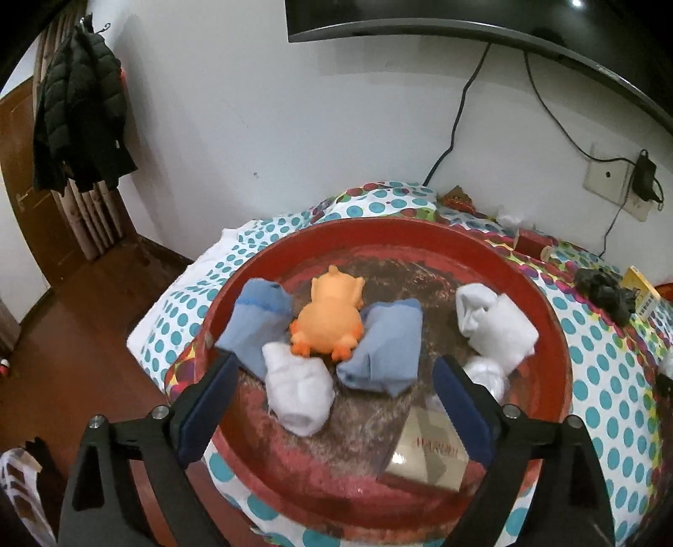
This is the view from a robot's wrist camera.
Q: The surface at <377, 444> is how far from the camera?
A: That's 15.8cm.
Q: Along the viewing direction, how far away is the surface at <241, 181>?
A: Roughly 68.3cm.
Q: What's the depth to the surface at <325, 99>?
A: Somewhere near 41.4cm.
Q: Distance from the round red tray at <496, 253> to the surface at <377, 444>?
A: My estimate is 23.6cm.
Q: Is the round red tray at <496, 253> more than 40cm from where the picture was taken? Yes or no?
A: no
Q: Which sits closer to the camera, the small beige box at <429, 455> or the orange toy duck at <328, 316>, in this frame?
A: The small beige box, by the look of it.
